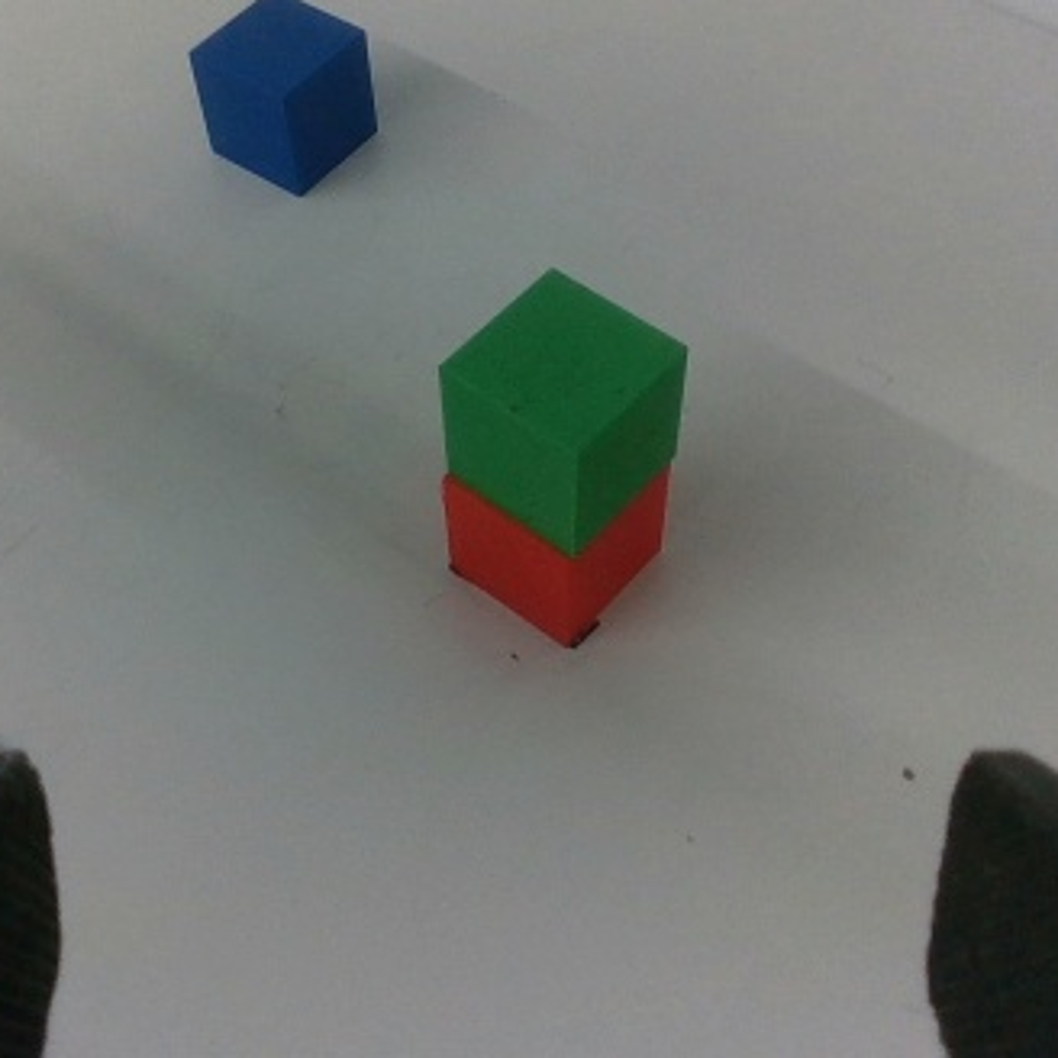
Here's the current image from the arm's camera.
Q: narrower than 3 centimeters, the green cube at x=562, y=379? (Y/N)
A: N.
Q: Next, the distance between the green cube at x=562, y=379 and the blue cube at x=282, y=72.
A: distance from the green cube at x=562, y=379 to the blue cube at x=282, y=72 is roughly 22 centimeters
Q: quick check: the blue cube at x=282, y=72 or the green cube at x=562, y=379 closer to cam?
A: Of the blue cube at x=282, y=72 and the green cube at x=562, y=379, the shallower in depth is the green cube.
